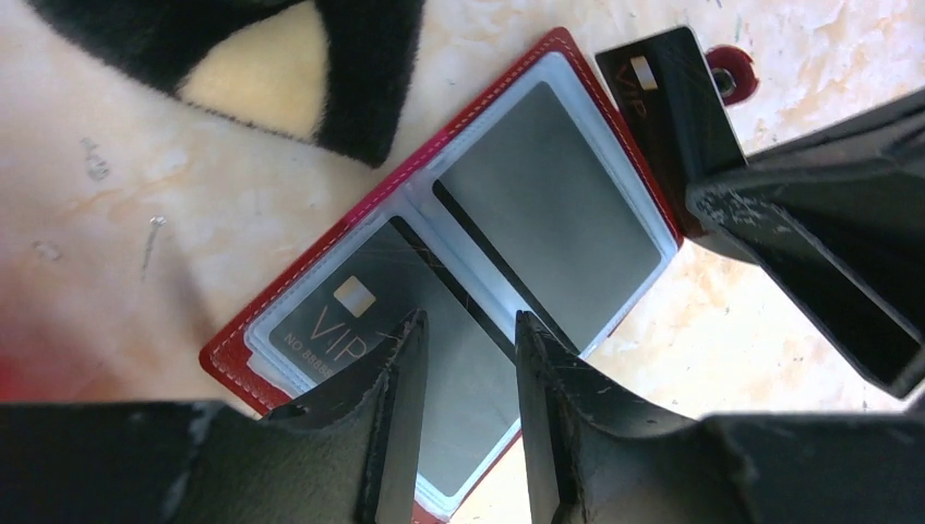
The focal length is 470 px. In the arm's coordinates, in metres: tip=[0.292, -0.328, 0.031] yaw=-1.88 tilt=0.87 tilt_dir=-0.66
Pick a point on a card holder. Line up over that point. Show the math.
Card holder: at (513, 197)
Going straight down, the gripper lands at: (456, 316)
Gap right in the image: about 0.019 m
Gap up in the image: about 0.041 m
Image right, in the arm's axes = (cos(yaw), sin(yaw)) = (cos(-1.88), sin(-1.88)) = (-0.304, -0.953)
Image up, in the arm's axes = (-sin(yaw), cos(yaw)) = (0.953, -0.304)
Move = gap right * image right + gap up * image up = 0.019 * (-0.304, -0.953) + 0.041 * (0.953, -0.304) = (0.033, -0.031) m
New position = tip + move = (0.292, -0.328) + (0.033, -0.031) = (0.325, -0.359) m
Distance to move = sqrt(0.033^2 + (-0.031)^2) = 0.045 m
Lined up before moving (within 0.02 m)? 0.045 >= 0.02, so no
